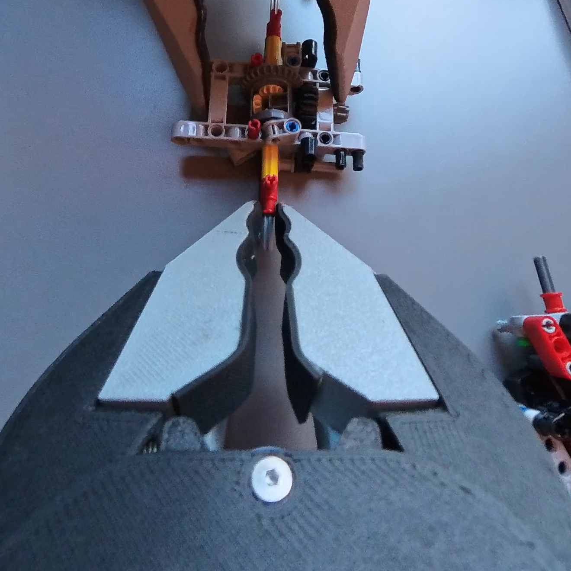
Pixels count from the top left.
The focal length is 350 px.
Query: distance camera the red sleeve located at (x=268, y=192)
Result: Looks like 143 millimeters.
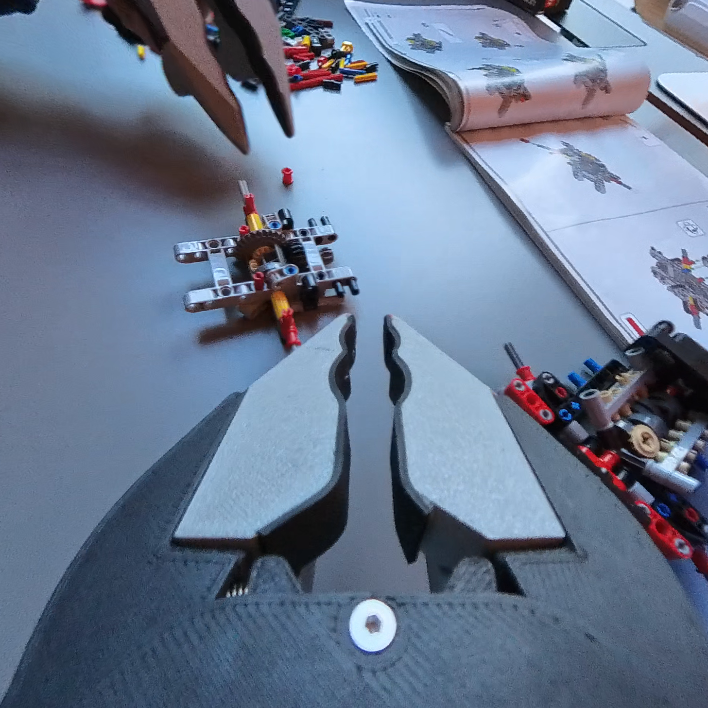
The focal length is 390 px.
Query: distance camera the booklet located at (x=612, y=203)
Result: Looks like 283 millimeters.
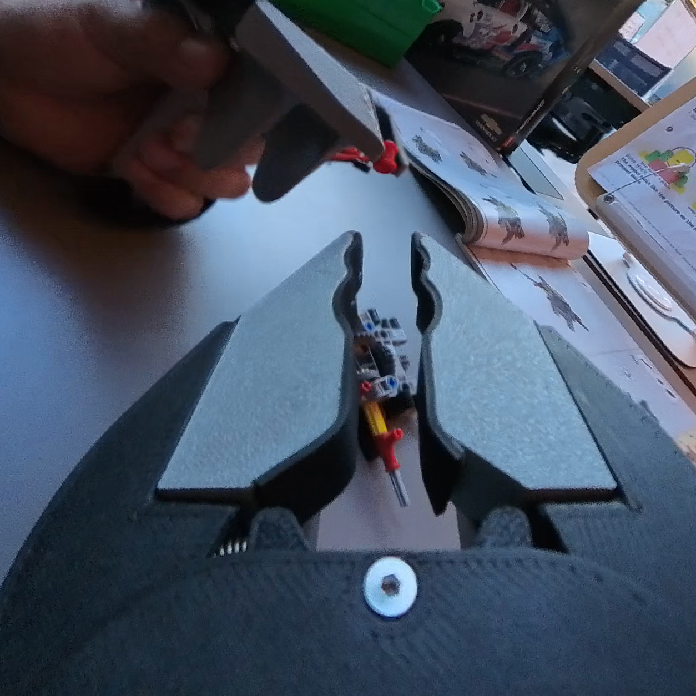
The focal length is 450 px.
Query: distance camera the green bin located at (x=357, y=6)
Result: Looks like 510 millimeters.
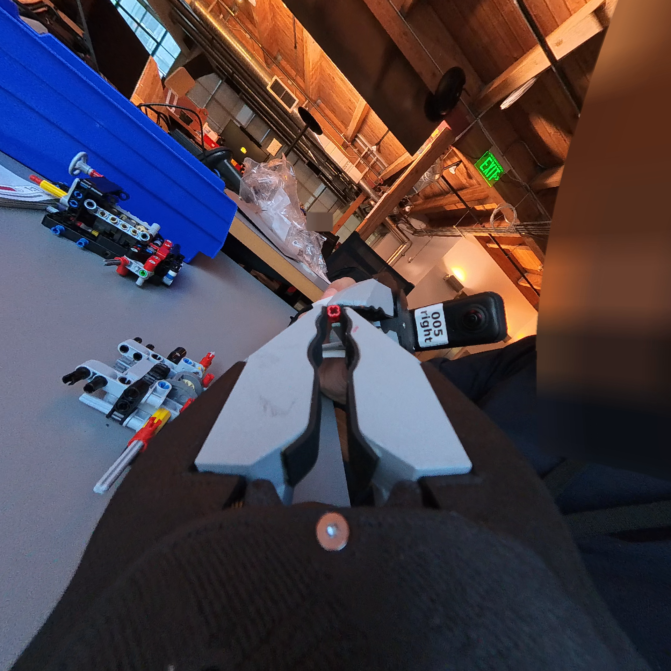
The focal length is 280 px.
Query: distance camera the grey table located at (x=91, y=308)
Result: Looks like 187 millimeters.
